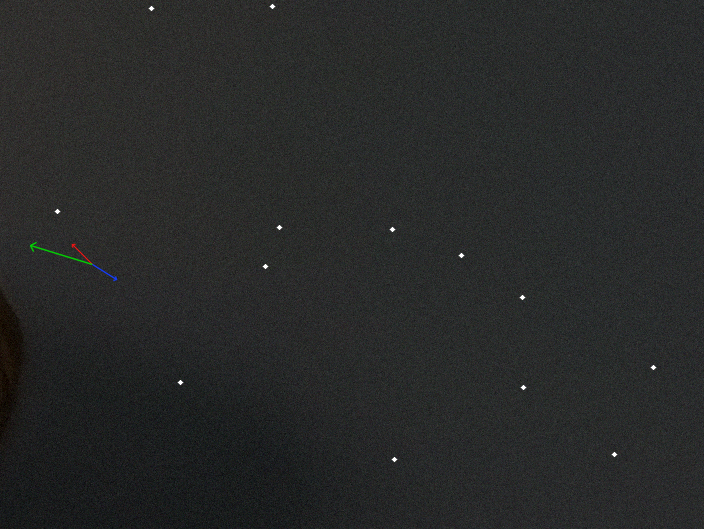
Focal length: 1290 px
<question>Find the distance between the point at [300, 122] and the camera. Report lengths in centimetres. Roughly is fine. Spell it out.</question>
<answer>Forty-six centimetres</answer>
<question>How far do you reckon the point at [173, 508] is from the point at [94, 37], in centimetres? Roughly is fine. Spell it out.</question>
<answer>Eighteen centimetres</answer>
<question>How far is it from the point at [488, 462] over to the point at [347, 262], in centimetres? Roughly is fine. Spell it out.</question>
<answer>Eight centimetres</answer>
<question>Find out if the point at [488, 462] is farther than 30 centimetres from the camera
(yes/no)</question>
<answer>Yes</answer>
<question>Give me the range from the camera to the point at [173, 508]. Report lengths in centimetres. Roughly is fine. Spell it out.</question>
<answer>Thirty-nine centimetres</answer>
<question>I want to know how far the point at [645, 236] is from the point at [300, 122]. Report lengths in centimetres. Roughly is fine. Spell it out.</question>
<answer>Thirteen centimetres</answer>
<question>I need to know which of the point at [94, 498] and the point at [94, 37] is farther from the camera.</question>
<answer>The point at [94, 37]</answer>
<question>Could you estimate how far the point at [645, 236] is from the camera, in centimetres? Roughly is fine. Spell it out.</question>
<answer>Forty-four centimetres</answer>
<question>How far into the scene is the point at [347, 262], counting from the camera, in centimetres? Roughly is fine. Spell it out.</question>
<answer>Forty-three centimetres</answer>
